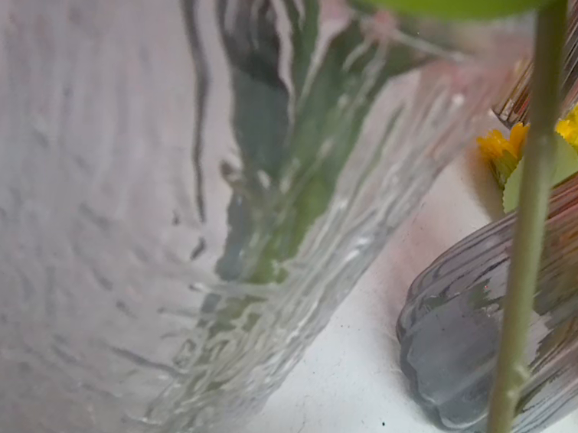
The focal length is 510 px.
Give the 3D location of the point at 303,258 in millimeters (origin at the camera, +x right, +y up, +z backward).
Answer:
(3, -6, -88)

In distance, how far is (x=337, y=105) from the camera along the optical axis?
0.07 m

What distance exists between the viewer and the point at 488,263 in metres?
0.22

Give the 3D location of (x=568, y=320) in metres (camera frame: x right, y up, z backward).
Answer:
(0.110, -0.039, -0.183)

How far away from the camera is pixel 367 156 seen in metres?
0.07

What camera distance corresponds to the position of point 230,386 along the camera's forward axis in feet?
0.40

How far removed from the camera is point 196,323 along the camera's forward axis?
0.329ft

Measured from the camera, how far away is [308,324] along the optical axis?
0.371ft

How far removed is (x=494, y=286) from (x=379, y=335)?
7.4cm

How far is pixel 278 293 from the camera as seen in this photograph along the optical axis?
0.309ft

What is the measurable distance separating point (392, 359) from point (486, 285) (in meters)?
0.07

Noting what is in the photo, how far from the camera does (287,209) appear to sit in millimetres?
79

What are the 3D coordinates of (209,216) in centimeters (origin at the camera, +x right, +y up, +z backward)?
(-1.0, 0.0, -8.2)

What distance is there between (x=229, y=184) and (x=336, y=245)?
0.066 feet

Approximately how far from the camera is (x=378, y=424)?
239 millimetres
